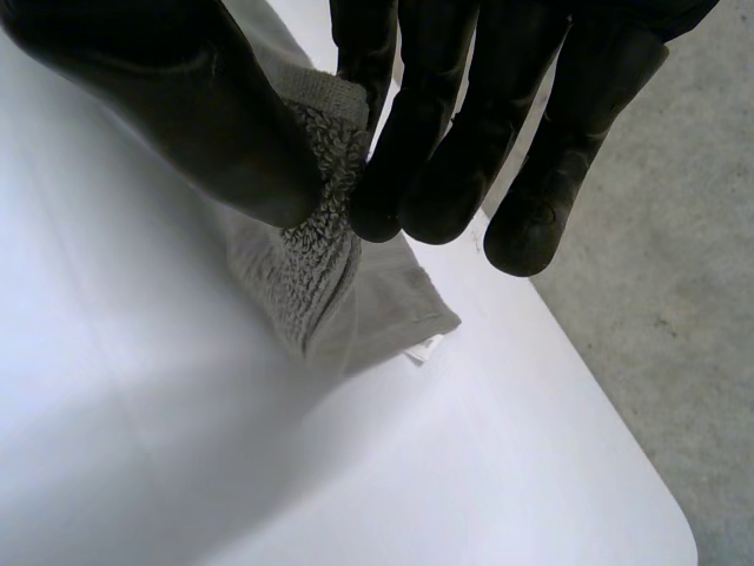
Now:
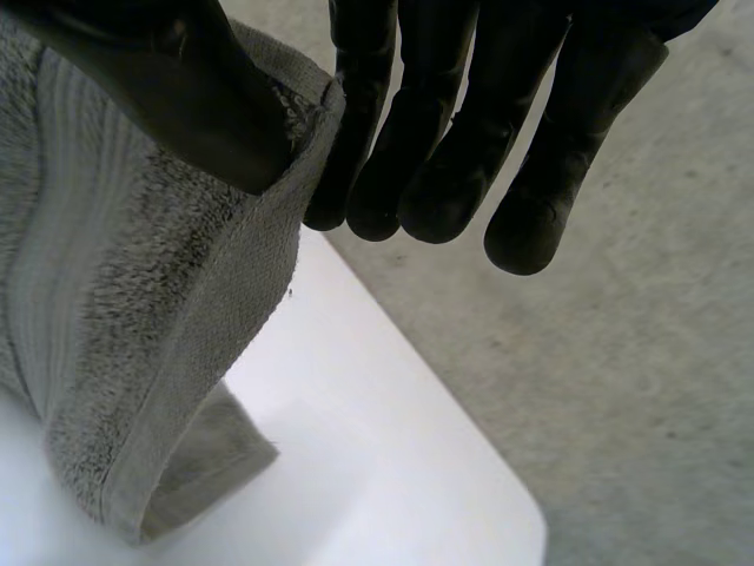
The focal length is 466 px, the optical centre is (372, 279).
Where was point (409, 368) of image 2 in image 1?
[545, 337]
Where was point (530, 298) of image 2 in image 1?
[724, 271]
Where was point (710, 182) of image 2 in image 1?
out of view
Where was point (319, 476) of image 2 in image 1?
[438, 464]
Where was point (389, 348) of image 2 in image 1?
[523, 311]
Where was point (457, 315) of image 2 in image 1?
[614, 281]
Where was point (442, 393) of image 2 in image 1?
[581, 370]
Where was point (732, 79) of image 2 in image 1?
out of view
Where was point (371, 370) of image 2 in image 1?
[502, 336]
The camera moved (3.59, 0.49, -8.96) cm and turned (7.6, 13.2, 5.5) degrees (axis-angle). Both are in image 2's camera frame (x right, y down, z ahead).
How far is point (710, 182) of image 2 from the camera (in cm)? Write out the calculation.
Match in image 1: out of view, so can't triangulate
Depth ≈ 57.4 cm
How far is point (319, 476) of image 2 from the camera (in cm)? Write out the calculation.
Match in image 1: (438, 464)
Lens distortion: small
Corrected for the turn = (438, 464) rotated by (-7.6, -13.2, -5.5) degrees = (352, 535)
Disparity in y = 535 - 476 = 59 px
Pixels from centre = 535 - 279 = 256 px
Depth = (focal length * move down - pixels from centre * move ahead) / disparity = (466 * 0.49 - 256 * (-8.96)) / 59 = (228.34 - (-2293.76)) / 59 = 2522.1 / 59 = 42.7 cm
